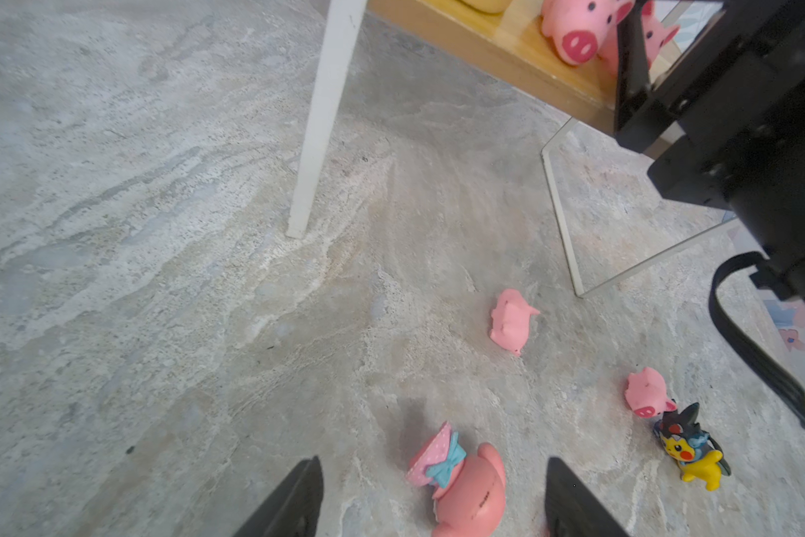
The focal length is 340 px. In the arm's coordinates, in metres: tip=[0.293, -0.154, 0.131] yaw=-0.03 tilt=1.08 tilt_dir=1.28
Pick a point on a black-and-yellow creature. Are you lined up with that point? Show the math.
Black-and-yellow creature: pixel (691, 449)
Spot straight below the gripper: (338, 486)
Error right in the image ≈ 0.289 m
Error up in the image ≈ 0.028 m
Image right, in the arm's axes = (cos(yaw), sin(yaw)) = (cos(-0.03), sin(-0.03)) = (1.000, -0.030)
Image up, in the arm's axes = (-sin(yaw), cos(yaw)) = (0.030, 1.000)
Move = error right * image right + error up * image up = 0.289 * (1.000, -0.030) + 0.028 * (0.030, 1.000) = (0.290, 0.019) m
Target = tip + move = (0.293, -0.154) + (0.290, 0.019) = (0.583, -0.135) m
Distance to move = sqrt(0.290^2 + 0.019^2) = 0.291 m
Lined up (within 0.02 m)? 0.291 >= 0.02, so no
